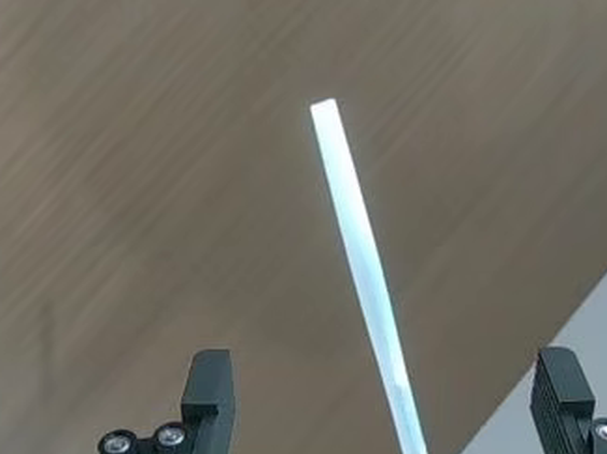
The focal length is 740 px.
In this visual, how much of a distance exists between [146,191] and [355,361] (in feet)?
0.89

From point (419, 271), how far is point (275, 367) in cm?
13.8

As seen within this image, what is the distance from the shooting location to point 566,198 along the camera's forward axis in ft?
2.19

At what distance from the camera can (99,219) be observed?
1.273 feet

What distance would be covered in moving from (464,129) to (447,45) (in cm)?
7.5

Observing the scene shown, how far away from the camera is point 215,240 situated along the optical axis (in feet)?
1.45

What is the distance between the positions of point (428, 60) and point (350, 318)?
0.676 feet

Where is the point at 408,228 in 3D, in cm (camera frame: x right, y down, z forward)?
(7.9, 0.1, 54.6)

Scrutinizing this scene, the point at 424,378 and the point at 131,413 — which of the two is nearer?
the point at 131,413

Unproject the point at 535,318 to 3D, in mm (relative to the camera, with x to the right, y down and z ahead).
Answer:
(240, 95, 748)

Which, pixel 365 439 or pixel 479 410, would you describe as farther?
pixel 479 410

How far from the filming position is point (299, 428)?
0.60m

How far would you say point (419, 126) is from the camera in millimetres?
495

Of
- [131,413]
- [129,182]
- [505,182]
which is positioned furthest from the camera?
[505,182]

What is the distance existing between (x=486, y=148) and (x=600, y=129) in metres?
0.16

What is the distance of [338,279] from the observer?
0.53 metres

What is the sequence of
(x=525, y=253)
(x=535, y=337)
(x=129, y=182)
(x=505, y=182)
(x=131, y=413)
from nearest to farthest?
(x=129, y=182) → (x=131, y=413) → (x=505, y=182) → (x=525, y=253) → (x=535, y=337)

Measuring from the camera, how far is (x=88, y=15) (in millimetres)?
331

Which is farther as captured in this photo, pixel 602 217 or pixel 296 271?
pixel 602 217

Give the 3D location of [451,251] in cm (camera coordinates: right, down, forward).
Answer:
(12.1, 2.0, 59.6)

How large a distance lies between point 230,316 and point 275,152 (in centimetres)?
11.7

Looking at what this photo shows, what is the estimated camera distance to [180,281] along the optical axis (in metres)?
0.44

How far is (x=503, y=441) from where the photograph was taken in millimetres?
765
